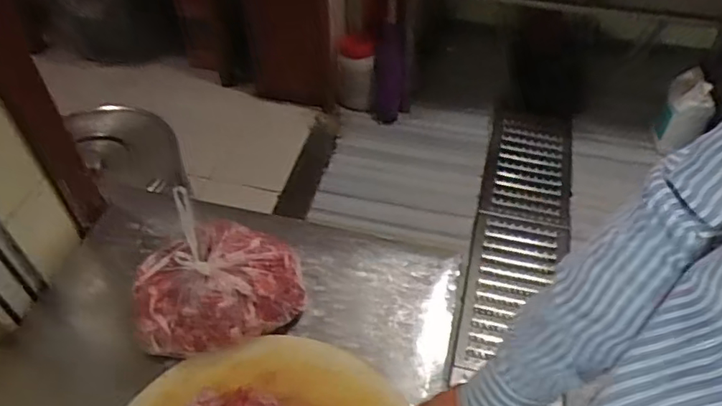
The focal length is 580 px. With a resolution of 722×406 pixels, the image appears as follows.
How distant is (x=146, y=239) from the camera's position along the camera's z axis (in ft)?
2.86

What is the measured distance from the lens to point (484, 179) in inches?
79.33

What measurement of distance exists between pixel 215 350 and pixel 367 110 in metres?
1.55

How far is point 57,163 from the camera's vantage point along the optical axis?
823 mm

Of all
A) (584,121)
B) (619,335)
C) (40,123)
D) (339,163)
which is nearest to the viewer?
(619,335)

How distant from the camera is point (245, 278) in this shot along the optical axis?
0.73 meters

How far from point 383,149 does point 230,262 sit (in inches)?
51.17

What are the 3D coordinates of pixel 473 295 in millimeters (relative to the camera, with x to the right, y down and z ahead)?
(331, 272, 1697)

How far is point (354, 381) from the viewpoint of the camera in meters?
0.73

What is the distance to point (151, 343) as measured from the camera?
0.71 meters

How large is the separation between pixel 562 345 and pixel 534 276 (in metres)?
1.32

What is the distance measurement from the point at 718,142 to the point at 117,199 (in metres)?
0.84

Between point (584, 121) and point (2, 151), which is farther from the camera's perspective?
point (584, 121)

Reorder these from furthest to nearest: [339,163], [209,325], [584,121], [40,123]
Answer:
1. [584,121]
2. [339,163]
3. [40,123]
4. [209,325]

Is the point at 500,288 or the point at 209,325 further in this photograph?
the point at 500,288

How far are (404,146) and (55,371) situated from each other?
1.39 metres

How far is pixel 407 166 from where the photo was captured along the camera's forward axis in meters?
1.97

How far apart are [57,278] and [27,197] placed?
14.0 cm

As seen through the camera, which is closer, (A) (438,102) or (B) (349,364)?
(B) (349,364)

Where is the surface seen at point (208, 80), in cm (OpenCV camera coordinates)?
(-56.3, -45.1, 212.5)

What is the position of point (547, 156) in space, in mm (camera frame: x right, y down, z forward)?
(666, -165, 2052)

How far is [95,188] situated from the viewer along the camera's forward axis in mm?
913

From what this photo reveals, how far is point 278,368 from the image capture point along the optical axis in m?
0.73
